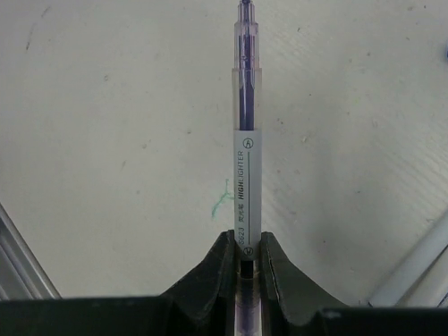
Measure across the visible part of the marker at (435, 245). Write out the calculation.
Physical size ≈ 1.0 cm
Endpoints: (425, 236), (441, 251)
Apparent size = sqrt((441 - 425)^2 + (251 - 236)^2) = 22 px
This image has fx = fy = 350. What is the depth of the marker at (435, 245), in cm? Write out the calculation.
Distance = focal length * physical size / apparent size = 350 * 1.0 / 22 = 15.9 cm
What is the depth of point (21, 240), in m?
0.283
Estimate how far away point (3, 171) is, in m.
0.297
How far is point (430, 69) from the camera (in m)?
0.180
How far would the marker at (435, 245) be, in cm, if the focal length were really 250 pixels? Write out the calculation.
Distance = focal length * physical size / apparent size = 250 * 1.0 / 22 = 11.4 cm
